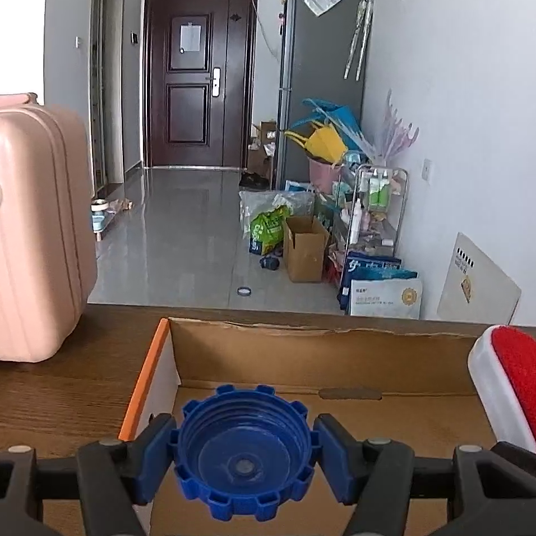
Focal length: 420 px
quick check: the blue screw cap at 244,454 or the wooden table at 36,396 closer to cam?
It's the blue screw cap.

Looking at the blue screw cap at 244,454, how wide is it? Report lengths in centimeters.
About 4.6 centimeters across.

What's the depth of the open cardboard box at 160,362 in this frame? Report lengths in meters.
Its depth is about 0.298 meters.

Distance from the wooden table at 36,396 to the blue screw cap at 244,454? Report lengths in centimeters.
It's about 27.4 centimeters.

